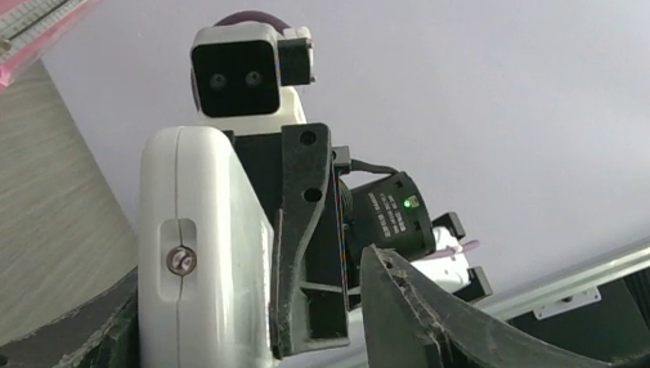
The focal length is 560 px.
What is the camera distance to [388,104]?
81.1cm

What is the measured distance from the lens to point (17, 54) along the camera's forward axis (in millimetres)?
514

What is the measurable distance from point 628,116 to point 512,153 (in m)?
0.170

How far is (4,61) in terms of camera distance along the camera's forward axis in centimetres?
51.3

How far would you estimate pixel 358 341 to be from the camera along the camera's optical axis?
0.911 meters

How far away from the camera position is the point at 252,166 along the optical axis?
262 mm

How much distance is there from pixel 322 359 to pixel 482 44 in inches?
21.52

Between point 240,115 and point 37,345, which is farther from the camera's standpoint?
point 240,115

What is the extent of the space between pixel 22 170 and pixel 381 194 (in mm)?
457

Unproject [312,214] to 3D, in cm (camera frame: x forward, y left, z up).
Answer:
(22.2, 0.5, -1.2)

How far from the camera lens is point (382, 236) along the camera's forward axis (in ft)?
1.077

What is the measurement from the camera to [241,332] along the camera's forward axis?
0.106 metres

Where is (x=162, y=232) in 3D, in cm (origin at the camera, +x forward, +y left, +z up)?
(10.1, 3.0, -0.9)

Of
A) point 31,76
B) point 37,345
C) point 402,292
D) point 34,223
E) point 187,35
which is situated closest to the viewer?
point 37,345

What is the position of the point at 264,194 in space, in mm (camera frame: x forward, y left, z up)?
(254, 28, -5)

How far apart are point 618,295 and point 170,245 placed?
1.079 meters

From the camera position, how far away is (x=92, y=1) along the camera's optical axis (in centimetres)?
50.5

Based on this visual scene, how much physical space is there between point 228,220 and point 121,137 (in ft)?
2.492

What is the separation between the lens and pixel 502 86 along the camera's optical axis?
810mm

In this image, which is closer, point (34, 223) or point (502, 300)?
point (34, 223)

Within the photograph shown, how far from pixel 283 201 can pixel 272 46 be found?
84 mm

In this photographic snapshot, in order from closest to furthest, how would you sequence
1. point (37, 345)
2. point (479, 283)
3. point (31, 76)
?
point (37, 345), point (479, 283), point (31, 76)

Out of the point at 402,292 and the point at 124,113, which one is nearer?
the point at 402,292
